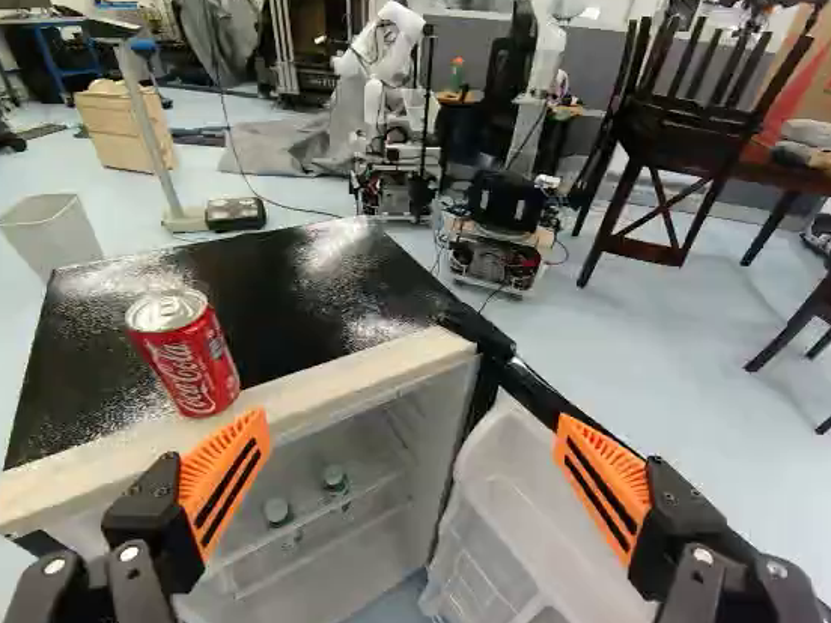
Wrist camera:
How far away does the mini-fridge sit from the point where this was shot in centimetres? Round it. Don't use digits. -> Forty-nine centimetres
What is the real-world size of the red soda can at its longest in centimetres? Round it. Don't use digits. -> Eleven centimetres
What distance separates the red soda can from the camera in centimetres? Round it. Don't use digits. -> Twenty-seven centimetres
